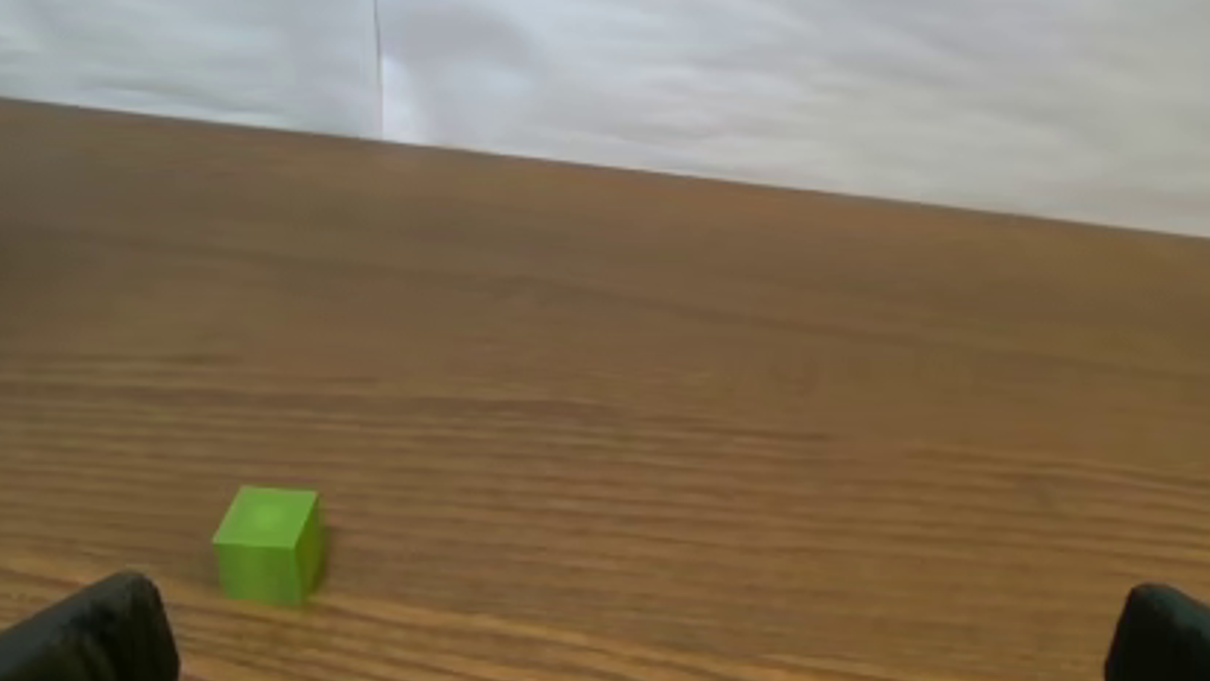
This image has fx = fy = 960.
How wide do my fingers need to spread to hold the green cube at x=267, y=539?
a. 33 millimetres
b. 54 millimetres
a
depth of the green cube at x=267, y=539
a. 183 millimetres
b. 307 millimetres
b
